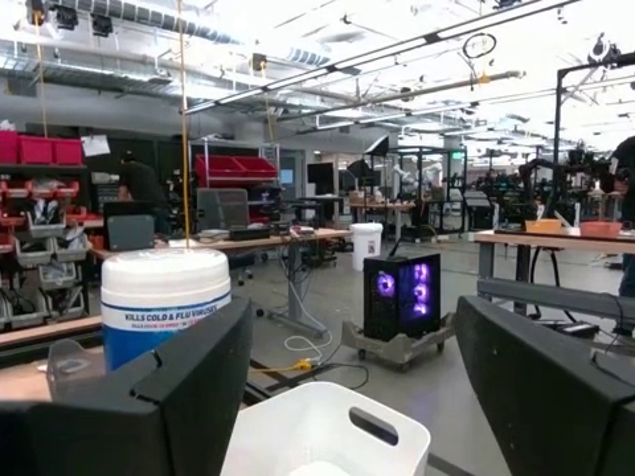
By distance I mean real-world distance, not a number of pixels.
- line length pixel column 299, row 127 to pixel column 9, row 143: 3.6 m
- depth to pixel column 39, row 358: 0.7 m
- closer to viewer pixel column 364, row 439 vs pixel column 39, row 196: pixel column 364, row 439
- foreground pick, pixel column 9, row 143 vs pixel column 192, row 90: pixel column 9, row 143
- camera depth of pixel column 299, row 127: 5.4 m
